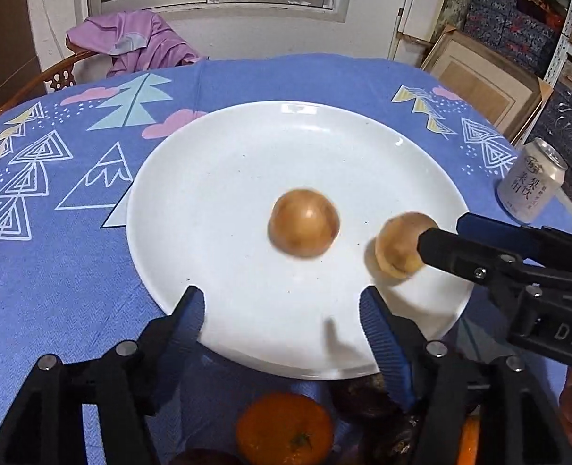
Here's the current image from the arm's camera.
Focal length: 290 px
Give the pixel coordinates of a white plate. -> (201, 154)
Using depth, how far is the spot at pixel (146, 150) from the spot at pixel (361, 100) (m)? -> 0.288
